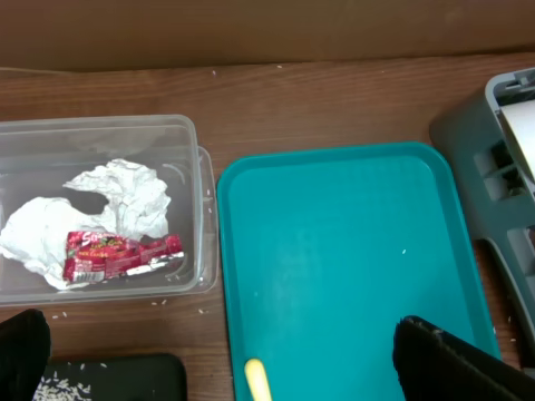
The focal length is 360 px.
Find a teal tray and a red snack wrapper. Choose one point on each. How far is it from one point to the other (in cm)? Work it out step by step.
Teal tray: pixel (349, 256), depth ~ 45.0 cm
Red snack wrapper: pixel (106, 256), depth ~ 41.5 cm
Offset across the image ~ 29.1 cm
Depth offset = 45.0 - 41.5 = 3.5 cm
Distance = sqrt(offset across the image**2 + depth offset**2) = sqrt(29.1**2 + 3.5**2) = 29.3 cm
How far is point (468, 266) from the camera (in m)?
0.438
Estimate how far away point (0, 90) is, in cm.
51.2
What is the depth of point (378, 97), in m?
0.511
